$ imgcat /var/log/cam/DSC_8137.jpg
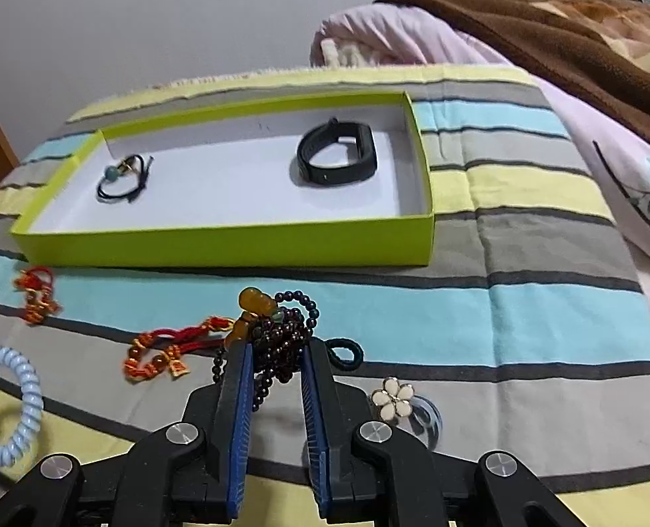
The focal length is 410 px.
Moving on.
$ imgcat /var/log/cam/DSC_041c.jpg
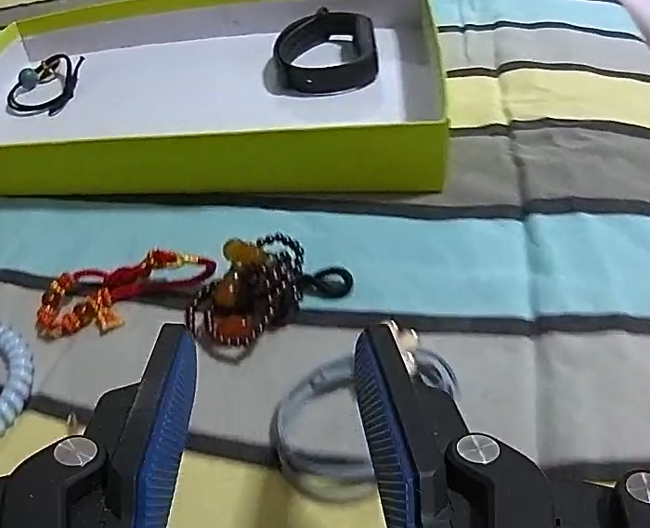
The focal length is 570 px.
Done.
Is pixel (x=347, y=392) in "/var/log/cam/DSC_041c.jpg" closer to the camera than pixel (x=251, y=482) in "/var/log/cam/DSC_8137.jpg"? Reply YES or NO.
NO.
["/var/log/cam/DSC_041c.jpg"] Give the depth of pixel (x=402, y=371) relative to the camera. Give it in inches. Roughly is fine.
Approximately 4 inches.
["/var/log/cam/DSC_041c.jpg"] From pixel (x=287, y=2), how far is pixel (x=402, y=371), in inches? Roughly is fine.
Approximately 11 inches.
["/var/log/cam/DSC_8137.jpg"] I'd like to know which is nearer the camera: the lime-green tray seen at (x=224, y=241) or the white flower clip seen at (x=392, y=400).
The white flower clip.
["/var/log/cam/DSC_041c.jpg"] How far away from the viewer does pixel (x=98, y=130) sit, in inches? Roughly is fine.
Approximately 11 inches.
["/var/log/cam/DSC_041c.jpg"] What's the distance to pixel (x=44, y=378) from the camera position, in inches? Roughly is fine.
Approximately 7 inches.
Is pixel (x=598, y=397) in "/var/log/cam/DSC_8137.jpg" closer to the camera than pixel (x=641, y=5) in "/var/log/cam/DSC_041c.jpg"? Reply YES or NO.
YES.
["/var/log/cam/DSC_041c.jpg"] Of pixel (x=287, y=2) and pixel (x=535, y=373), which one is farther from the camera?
Pixel (x=287, y=2).
